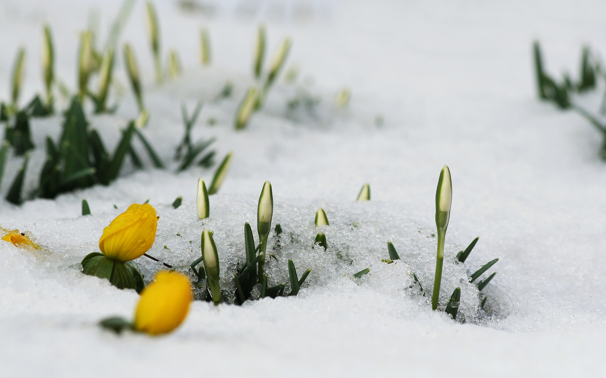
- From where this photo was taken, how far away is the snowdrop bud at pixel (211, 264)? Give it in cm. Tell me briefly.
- 22.9 cm or so.
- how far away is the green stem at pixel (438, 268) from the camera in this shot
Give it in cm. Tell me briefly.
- Roughly 23.6 cm.
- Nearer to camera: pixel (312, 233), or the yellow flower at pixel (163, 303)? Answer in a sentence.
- The yellow flower at pixel (163, 303) is closer to the camera.
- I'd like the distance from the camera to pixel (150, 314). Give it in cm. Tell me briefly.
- Somewhere near 17.5 cm.
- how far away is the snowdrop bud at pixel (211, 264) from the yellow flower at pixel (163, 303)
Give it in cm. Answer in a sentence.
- It comes to 5.6 cm.
